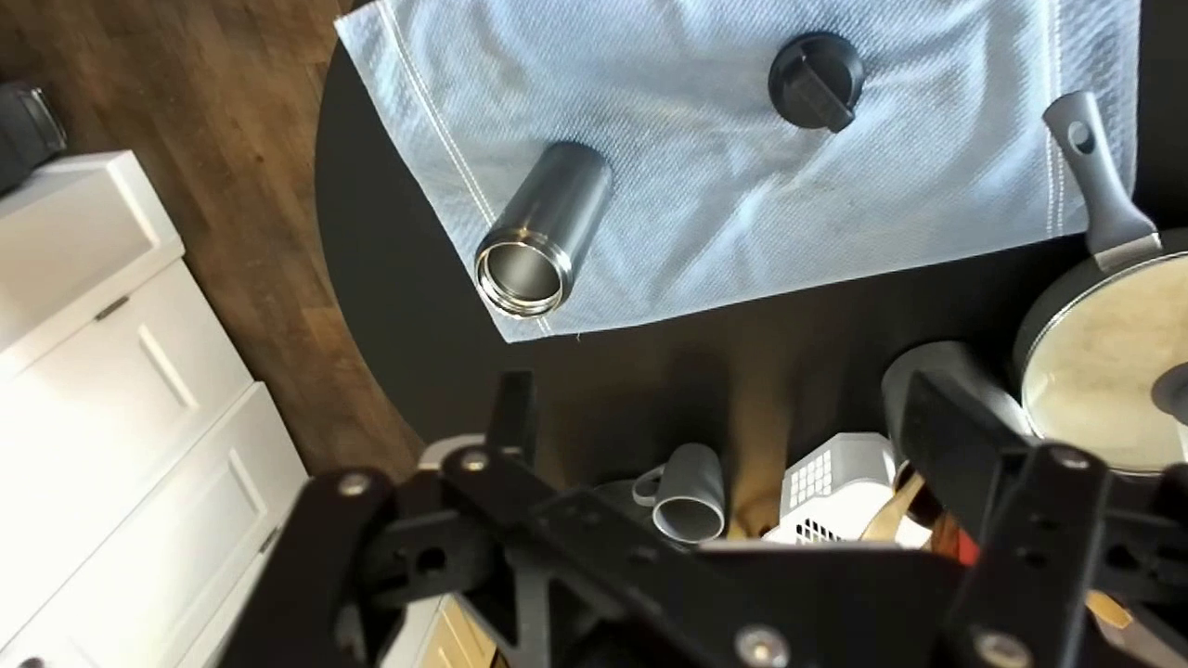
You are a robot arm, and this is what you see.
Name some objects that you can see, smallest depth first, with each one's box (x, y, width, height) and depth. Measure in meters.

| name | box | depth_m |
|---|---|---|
| gray metal tumbler | [475, 142, 137, 175] | 0.570 |
| light blue cloth | [337, 0, 802, 341] | 0.628 |
| frying pan | [1014, 92, 174, 382] | 0.646 |
| wooden utensil | [860, 473, 63, 69] | 0.678 |
| gray mug | [632, 443, 93, 101] | 0.819 |
| white cabinet | [0, 153, 306, 515] | 1.779 |

